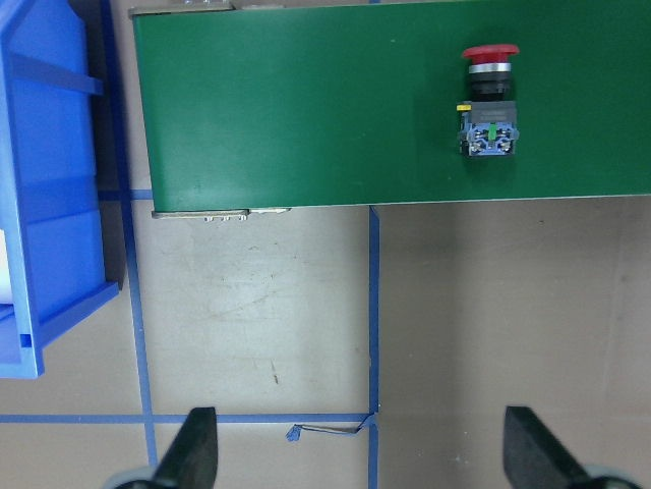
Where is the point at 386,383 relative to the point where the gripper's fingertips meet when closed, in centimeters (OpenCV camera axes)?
(4.8, 8.5, 32.9)

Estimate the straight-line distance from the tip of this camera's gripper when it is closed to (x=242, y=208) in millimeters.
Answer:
255

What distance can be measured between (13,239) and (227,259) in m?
0.185

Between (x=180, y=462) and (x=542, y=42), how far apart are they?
37.6cm

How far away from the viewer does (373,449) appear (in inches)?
19.87

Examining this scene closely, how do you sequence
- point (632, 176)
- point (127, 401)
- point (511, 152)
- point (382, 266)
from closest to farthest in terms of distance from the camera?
point (511, 152) → point (632, 176) → point (382, 266) → point (127, 401)

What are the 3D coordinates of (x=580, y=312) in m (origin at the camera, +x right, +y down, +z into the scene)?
(0.252, 0.066, 0.471)

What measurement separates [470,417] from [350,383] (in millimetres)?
132

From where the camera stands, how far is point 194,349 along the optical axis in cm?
48.6

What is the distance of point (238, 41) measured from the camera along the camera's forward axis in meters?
0.360

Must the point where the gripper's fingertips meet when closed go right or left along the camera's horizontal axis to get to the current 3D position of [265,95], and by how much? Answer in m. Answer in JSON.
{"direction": "left", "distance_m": 0.061}

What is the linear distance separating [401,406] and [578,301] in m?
0.208

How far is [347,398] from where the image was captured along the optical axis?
49.3 cm

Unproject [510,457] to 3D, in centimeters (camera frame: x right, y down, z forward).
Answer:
(5.4, 6.3, 14.0)

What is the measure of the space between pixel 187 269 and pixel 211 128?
156 millimetres

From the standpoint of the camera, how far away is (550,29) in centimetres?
35.5

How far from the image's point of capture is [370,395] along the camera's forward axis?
0.493 m

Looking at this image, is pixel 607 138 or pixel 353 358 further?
pixel 353 358

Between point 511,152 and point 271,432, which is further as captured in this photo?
point 271,432

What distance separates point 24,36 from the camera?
329 millimetres

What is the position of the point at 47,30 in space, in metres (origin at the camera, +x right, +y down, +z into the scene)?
(-0.214, -0.165, 0.357)

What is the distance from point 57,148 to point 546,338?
48.2 centimetres

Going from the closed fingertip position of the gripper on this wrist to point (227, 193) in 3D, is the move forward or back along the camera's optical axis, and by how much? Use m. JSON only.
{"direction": "forward", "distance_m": 0.222}

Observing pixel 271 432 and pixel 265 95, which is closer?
pixel 265 95

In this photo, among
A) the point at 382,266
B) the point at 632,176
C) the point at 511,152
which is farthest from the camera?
the point at 382,266

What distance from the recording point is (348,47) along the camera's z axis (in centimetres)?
36.1

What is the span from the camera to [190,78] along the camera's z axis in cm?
36.6
